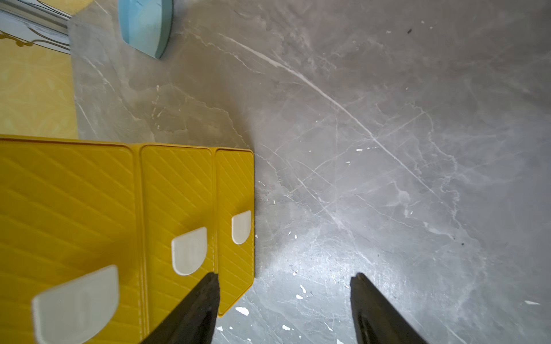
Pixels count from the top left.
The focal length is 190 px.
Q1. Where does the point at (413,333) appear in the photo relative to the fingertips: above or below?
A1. In the photo, the point at (413,333) is below the fingertips.

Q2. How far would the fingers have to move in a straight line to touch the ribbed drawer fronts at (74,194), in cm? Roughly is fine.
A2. Estimated at 14 cm.

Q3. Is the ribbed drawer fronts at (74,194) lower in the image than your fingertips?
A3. No.

